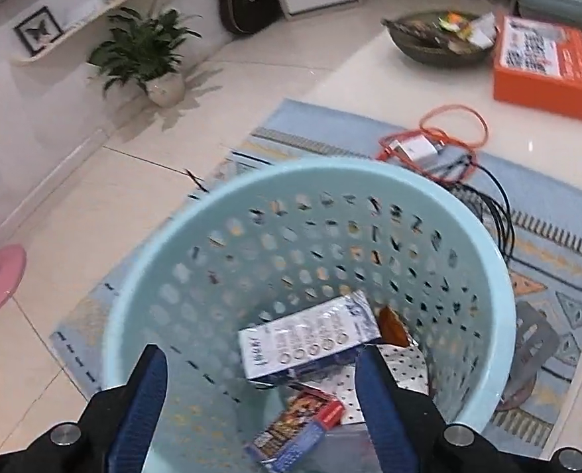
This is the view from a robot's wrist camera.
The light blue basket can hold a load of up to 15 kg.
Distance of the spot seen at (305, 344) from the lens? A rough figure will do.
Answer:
37cm
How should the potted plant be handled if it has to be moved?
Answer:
Hold it by its pot and keep it upright so the leaves aren't damaged.
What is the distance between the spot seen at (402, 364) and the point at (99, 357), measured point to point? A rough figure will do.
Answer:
45cm
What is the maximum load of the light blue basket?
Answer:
15 kg
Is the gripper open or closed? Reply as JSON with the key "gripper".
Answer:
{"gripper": "open"}
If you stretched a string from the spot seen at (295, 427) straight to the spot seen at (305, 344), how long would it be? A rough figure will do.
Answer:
8cm
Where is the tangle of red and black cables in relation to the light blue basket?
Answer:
The cables are next to the basket, just outside its rim.
